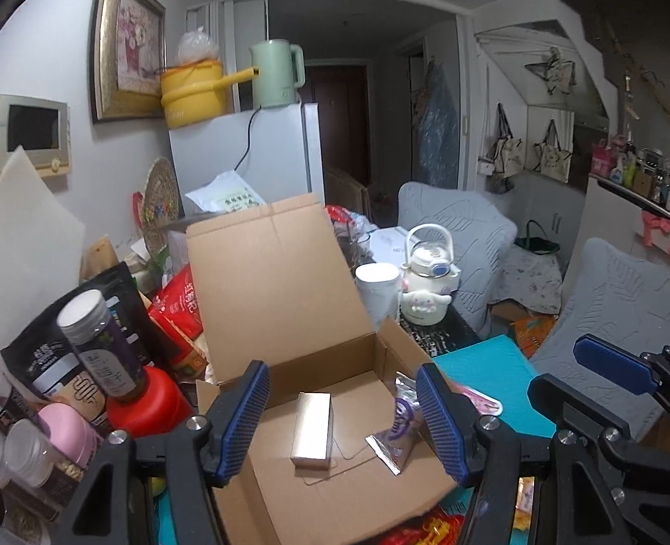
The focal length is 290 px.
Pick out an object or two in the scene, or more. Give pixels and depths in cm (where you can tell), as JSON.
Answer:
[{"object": "green kettle", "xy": [276, 74], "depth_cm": 74.2}, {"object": "cartoon-dog water jug", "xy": [430, 278]}, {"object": "open cardboard box", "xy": [276, 283], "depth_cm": 39.7}, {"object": "yellow pot", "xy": [194, 92], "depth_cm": 66.8}, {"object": "intercom panel", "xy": [30, 142]}, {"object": "white fridge", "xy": [267, 158], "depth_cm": 86.9}]

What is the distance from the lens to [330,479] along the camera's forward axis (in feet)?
0.949

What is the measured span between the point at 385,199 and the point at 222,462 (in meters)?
3.590

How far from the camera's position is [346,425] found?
0.357 metres

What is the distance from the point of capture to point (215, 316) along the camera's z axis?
0.361 metres

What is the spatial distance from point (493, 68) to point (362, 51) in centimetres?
190.1

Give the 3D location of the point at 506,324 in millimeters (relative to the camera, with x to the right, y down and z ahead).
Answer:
(942, 274, 1343)

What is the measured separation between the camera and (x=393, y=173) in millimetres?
3260

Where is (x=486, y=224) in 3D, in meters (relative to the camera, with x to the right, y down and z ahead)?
(0.356, -0.118, 0.601)

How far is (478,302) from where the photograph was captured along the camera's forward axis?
23.35 inches

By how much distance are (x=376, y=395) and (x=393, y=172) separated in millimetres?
3239

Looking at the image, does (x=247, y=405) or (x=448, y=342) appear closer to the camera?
(x=247, y=405)

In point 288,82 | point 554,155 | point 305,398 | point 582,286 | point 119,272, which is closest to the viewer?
point 119,272

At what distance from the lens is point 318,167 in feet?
3.063

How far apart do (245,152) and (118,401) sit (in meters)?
0.815

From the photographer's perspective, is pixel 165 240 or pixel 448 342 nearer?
pixel 448 342

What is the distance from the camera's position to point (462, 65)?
4.432ft

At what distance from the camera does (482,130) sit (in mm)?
1561
